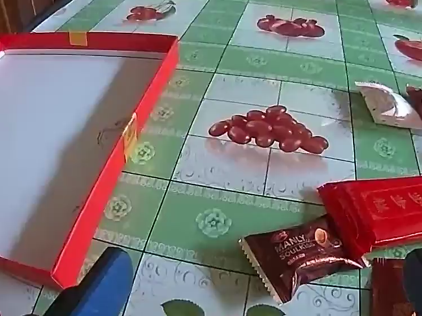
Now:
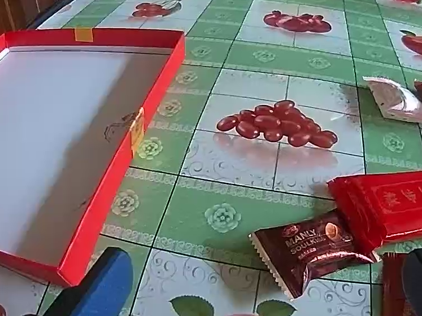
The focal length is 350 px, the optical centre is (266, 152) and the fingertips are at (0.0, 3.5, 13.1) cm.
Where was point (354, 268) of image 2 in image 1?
[344, 273]
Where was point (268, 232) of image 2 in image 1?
[257, 238]
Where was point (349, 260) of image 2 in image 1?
[339, 265]
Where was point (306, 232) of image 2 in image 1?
[295, 238]
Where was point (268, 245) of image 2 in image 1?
[258, 251]
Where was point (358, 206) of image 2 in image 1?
[347, 212]
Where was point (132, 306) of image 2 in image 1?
[124, 310]
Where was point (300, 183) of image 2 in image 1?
[291, 188]
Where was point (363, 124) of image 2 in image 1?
[354, 130]
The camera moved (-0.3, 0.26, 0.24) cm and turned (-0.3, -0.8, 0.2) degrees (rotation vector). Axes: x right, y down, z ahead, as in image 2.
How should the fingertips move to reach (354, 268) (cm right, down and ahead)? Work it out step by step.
Match in image 1: (344, 273)
Lens distortion: too large to triangulate
Depth ≈ 20.2 cm
Right of the camera ≈ 5.4 cm
Down from the camera ≈ 7.1 cm
Offset = (right, down, depth) - fingertips = (5.4, 7.1, 20.2) - (0.0, 3.5, 13.1) = (5.4, 3.6, 7.1) cm
Between the fingers? no
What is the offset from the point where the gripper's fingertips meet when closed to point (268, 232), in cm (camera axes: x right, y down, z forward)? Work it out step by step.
Match in image 1: (257, 238)
Lens distortion: small
With the camera's turn undone = (257, 238) rotated by (0.3, 0.8, -0.2) degrees = (262, 236)
Parallax in x = 262 - 268 = -6 px, too small to triangulate
Depth ≈ 19.7 cm
Right of the camera = (x - centre x) · depth / focal length = (268 - 266) · 19.7 / 350 = 0.1 cm
Down from the camera = (y - centre y) · depth / focal length = (232 - 152) · 19.7 / 350 = 4.5 cm
Offset = (right, down, depth) - fingertips = (0.1, 4.5, 19.7) - (0.0, 3.5, 13.1) = (0.1, 1.0, 6.6) cm
Between the fingers? no
